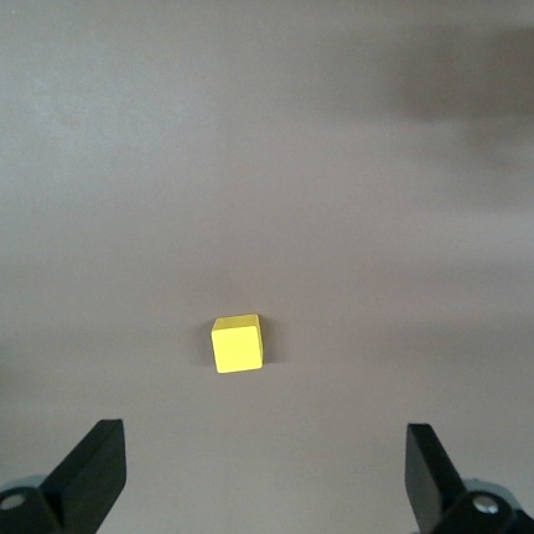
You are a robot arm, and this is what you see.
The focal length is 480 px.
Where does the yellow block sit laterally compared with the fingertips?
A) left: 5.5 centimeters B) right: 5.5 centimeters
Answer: A) left: 5.5 centimeters
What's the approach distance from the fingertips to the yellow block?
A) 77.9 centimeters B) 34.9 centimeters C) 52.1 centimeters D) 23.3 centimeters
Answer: B) 34.9 centimeters
